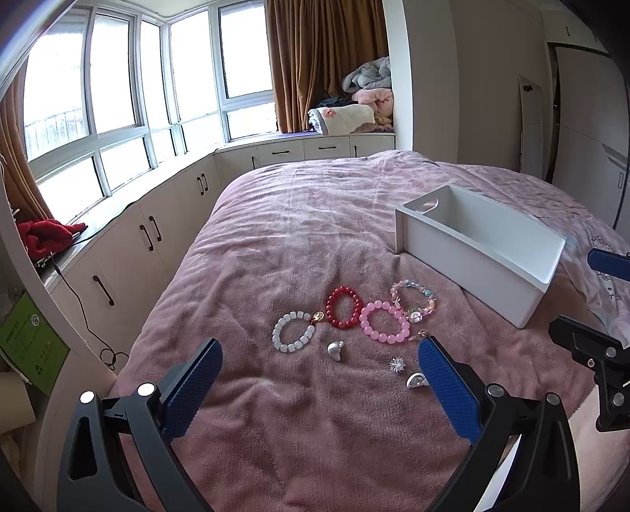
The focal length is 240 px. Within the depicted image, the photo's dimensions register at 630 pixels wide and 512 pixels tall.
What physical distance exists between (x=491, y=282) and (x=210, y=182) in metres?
1.800

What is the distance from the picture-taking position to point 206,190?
59.04 inches

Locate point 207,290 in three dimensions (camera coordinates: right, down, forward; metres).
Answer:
(-0.193, 0.032, 0.393)

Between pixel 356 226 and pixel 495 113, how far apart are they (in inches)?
77.01

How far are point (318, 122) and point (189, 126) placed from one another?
1478 millimetres

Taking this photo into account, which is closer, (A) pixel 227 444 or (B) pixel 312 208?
(A) pixel 227 444

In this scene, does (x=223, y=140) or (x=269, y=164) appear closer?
(x=269, y=164)

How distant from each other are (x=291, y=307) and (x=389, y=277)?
16.9 cm

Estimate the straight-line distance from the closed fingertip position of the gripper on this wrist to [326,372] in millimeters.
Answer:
169

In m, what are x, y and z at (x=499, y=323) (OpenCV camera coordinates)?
(0.281, 0.080, 0.290)

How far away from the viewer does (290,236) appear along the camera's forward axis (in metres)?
0.507

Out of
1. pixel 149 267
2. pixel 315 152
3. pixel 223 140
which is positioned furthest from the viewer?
pixel 223 140

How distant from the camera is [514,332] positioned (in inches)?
10.49

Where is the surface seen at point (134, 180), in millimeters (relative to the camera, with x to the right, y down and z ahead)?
(-1452, -723, 1403)

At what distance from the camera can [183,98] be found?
1751mm

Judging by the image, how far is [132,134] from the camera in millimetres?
1262

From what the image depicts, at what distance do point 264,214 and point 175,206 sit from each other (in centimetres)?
84.3

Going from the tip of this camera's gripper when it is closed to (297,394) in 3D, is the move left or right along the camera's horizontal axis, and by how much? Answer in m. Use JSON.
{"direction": "left", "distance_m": 0.024}

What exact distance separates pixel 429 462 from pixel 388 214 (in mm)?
511

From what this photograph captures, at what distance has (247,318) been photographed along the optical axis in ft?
1.135

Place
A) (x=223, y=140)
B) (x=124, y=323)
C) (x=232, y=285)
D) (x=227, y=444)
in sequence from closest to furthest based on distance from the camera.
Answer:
1. (x=227, y=444)
2. (x=232, y=285)
3. (x=124, y=323)
4. (x=223, y=140)

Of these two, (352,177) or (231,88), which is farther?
(231,88)

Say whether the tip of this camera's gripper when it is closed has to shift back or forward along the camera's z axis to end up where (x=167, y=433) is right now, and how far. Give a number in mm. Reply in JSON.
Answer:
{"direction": "back", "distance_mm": 76}

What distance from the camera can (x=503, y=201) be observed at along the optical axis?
0.579 meters

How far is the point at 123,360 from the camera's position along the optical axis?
58.5cm

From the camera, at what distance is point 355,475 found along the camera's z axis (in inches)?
6.95

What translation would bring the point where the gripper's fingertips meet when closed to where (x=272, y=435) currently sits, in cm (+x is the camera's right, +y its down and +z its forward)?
(-4.9, 14.2, 8.6)
